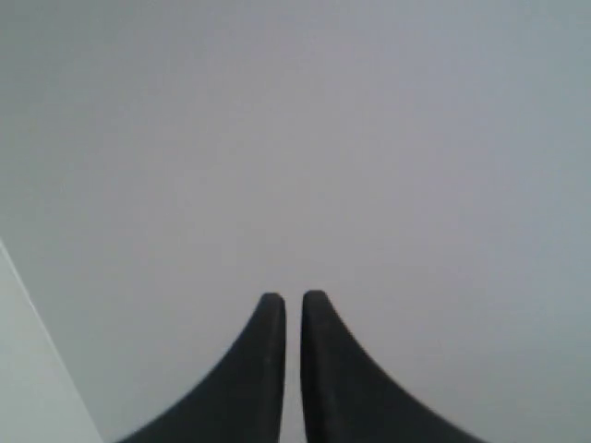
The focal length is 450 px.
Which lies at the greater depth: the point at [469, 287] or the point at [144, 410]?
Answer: the point at [144, 410]
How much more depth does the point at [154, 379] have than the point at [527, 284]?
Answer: 11.2 cm
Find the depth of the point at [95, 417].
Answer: 82.6 cm
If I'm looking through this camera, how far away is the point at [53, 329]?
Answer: 79.4 cm
